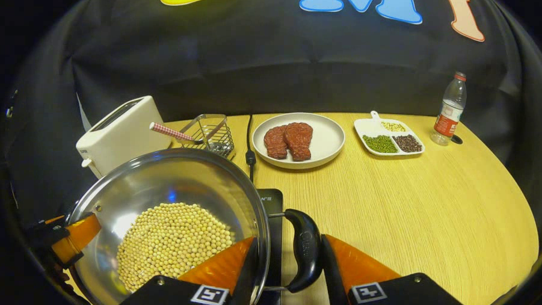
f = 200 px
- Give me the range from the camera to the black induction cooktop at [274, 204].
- About 0.238 m.
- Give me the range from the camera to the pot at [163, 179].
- About 0.239 m.
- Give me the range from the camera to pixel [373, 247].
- About 0.212 m.
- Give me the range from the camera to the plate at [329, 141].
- About 0.419 m.
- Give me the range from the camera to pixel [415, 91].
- About 0.441 m.
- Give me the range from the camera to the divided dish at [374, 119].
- About 0.466 m.
